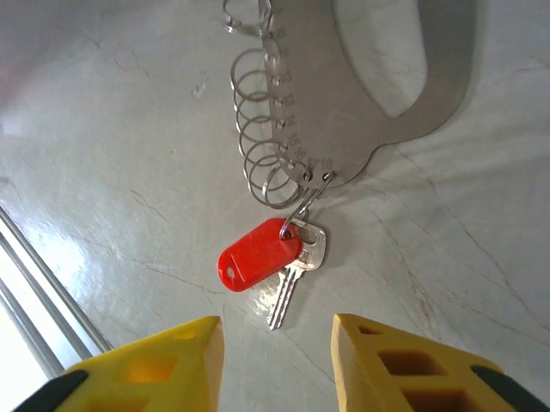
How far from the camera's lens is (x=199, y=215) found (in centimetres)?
17.6

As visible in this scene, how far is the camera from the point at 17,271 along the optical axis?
0.839 ft

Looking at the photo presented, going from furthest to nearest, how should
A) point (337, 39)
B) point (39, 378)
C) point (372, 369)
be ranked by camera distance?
point (39, 378)
point (337, 39)
point (372, 369)

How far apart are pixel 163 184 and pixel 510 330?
0.553 feet

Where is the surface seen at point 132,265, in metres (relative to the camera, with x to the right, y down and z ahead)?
(-0.082, 0.035, 0.199)

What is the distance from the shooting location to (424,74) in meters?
0.127

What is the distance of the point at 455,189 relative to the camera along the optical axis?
0.403ft

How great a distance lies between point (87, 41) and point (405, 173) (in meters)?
0.210

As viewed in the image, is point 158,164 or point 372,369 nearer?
point 372,369

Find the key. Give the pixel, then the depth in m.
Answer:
(292, 276), 0.152 m

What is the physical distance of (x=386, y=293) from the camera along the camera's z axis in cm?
13.5

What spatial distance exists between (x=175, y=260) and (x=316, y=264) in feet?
0.265

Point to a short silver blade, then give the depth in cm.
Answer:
(287, 296), 15.4 cm

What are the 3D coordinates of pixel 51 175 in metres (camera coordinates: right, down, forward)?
(-0.153, -0.022, 0.234)

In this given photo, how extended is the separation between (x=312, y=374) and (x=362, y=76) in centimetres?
13.0

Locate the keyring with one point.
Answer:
[284, 241]

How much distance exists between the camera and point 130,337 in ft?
0.661

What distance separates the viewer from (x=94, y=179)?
0.213 meters

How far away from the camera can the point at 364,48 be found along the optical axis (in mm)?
137

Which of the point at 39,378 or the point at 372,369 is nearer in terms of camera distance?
the point at 372,369
